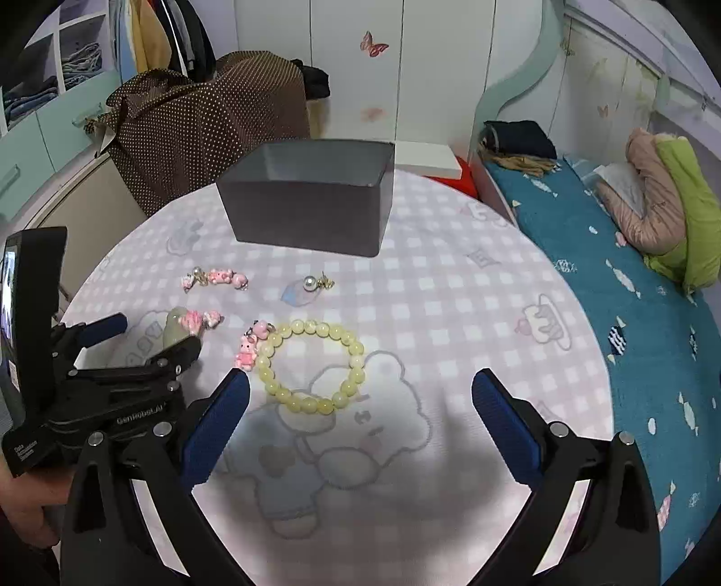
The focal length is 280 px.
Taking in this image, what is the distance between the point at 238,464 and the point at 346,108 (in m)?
1.372

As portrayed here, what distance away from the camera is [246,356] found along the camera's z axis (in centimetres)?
17.2

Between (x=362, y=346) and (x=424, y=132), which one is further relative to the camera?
(x=424, y=132)

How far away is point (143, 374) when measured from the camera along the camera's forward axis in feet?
0.357

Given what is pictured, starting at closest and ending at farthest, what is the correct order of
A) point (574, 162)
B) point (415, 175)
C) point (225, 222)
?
point (225, 222)
point (415, 175)
point (574, 162)

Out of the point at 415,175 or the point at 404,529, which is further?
the point at 415,175

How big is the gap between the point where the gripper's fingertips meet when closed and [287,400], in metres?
0.058

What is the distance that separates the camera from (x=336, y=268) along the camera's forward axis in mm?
225

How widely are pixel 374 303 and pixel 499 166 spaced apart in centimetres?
108.4

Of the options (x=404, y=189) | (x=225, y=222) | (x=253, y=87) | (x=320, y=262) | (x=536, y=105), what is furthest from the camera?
(x=536, y=105)

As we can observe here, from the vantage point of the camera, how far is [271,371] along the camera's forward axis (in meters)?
0.167

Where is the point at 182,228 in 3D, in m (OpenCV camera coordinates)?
(-0.210, -0.077, 0.276)

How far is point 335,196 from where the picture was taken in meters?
0.192

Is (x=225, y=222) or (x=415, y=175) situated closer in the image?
(x=225, y=222)

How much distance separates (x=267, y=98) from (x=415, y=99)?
74.7 cm

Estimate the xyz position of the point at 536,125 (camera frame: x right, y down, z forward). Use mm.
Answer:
(780, -742, 879)

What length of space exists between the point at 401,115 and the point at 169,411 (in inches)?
54.09

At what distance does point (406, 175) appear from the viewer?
0.324 meters

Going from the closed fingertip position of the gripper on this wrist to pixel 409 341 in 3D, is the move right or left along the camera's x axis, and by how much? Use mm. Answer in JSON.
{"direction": "right", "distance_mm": 32}

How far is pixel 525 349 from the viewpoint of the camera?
0.171 m

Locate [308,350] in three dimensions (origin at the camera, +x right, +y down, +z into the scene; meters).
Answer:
(-0.034, 0.037, 0.179)

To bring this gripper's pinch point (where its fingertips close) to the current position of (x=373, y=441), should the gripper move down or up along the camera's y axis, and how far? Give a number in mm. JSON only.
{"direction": "down", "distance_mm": 46}

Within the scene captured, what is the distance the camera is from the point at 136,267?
240mm

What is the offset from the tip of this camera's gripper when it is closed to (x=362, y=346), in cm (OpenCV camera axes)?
(0.1, -0.3, 4.7)

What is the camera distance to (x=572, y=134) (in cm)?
94.5

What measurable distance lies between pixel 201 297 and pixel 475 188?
3.663 feet
